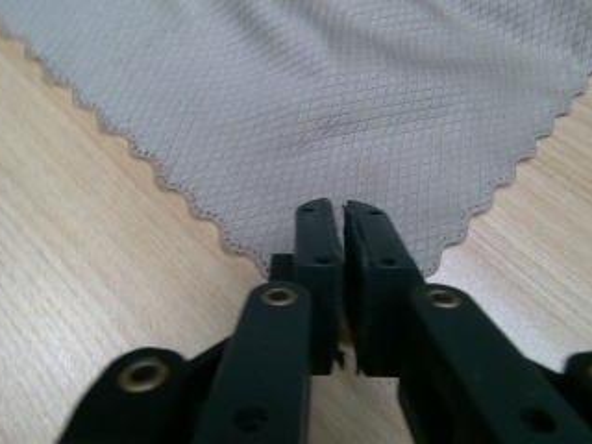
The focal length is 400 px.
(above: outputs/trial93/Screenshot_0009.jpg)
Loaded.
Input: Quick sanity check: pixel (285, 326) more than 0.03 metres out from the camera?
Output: Yes
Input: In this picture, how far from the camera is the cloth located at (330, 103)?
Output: 0.138 metres
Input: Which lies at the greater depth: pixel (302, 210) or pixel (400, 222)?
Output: Pixel (400, 222)
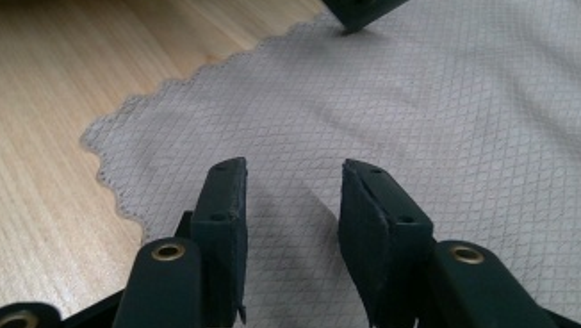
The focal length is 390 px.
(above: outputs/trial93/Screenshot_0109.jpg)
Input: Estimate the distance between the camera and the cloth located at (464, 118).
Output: 0.139 metres
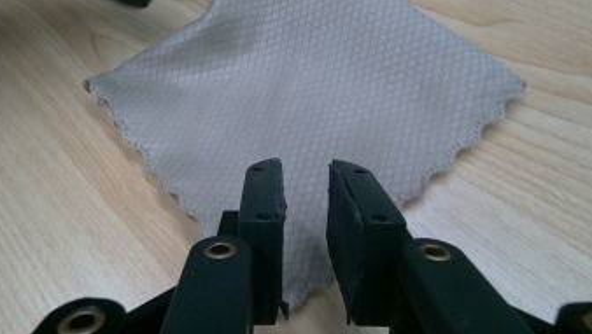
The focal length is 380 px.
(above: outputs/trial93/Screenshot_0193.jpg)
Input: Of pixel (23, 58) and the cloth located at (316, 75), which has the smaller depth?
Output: The cloth located at (316, 75)
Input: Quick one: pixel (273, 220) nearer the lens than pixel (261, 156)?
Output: Yes
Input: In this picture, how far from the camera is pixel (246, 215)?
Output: 0.074 metres
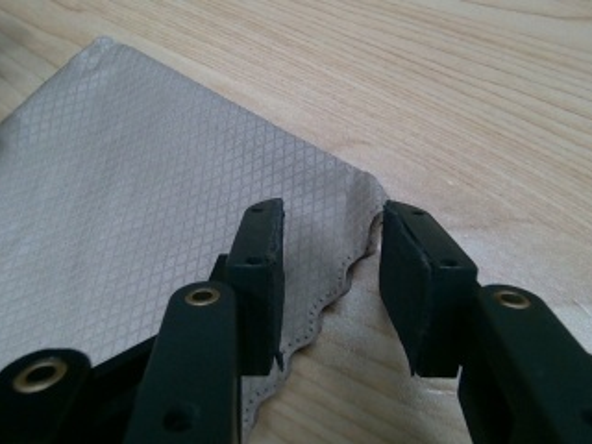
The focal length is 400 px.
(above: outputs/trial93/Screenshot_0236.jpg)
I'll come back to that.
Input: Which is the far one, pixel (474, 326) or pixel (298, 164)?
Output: Pixel (298, 164)
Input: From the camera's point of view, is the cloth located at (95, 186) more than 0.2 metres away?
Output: No
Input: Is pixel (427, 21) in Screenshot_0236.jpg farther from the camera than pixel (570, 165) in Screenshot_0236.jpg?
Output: Yes
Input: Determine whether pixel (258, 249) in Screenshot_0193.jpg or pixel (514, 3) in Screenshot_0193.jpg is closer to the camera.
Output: Pixel (258, 249) in Screenshot_0193.jpg
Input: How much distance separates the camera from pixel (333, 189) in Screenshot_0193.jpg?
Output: 0.093 metres
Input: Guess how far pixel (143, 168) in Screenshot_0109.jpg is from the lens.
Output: 0.119 metres
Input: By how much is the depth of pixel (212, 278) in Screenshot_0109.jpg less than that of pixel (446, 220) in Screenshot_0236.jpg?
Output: 0.045 metres
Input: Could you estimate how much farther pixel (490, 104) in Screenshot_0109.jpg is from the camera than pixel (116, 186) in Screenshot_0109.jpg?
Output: 0.029 metres
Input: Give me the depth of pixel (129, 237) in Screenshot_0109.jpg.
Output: 0.107 metres
